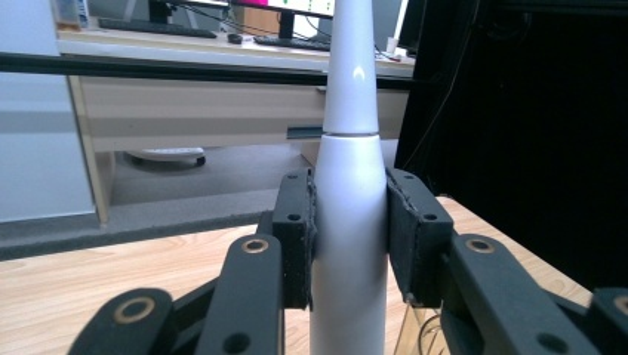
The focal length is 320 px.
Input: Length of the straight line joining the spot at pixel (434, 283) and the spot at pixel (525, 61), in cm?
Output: 139.3 cm.
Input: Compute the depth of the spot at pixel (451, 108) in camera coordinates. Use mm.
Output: 1321 mm.
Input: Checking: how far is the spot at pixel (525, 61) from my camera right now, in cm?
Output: 116.6 cm.
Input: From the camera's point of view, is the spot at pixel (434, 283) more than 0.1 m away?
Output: No.
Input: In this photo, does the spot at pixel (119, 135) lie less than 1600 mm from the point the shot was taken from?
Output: Yes.
